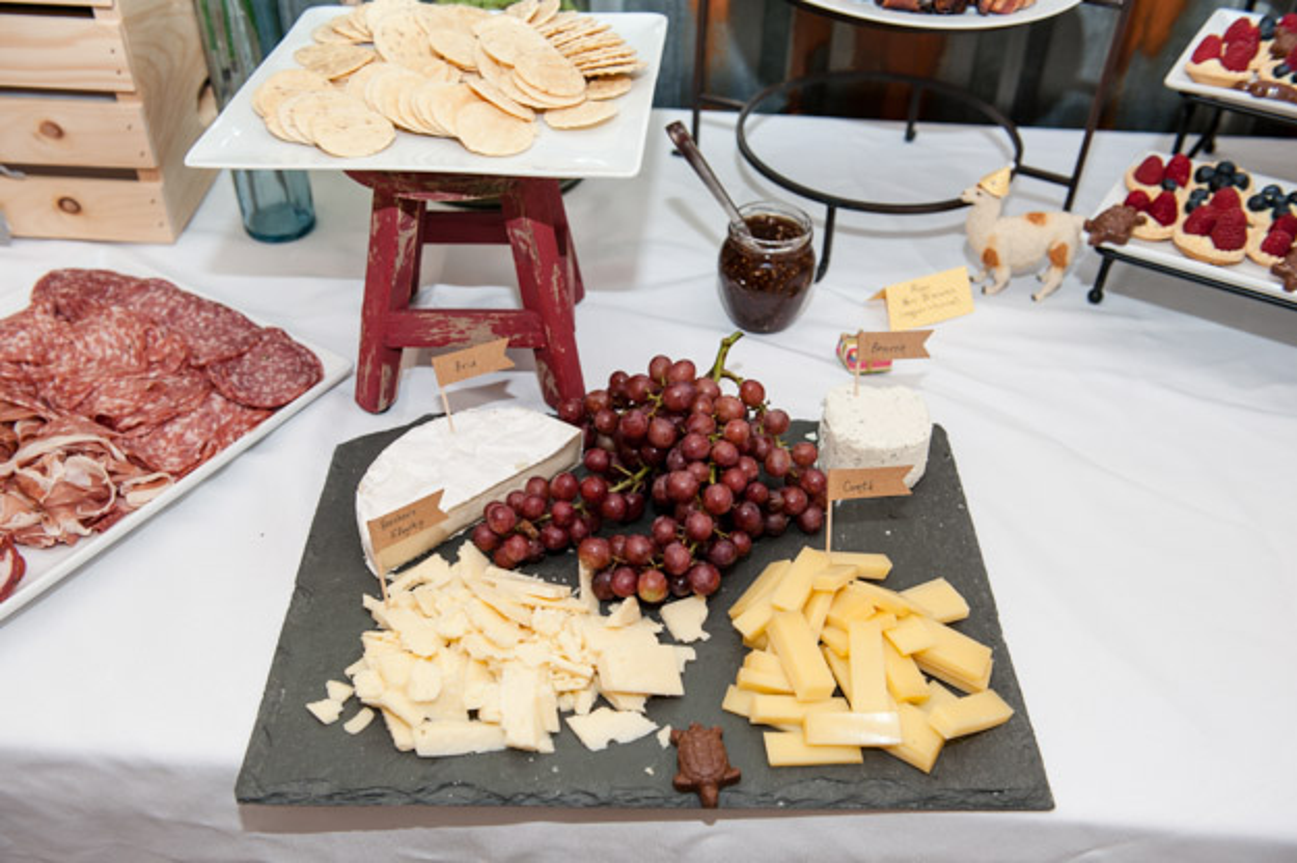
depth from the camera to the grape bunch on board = 0.834 meters
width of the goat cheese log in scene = 0.063 meters
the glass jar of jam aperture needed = 0.062 meters
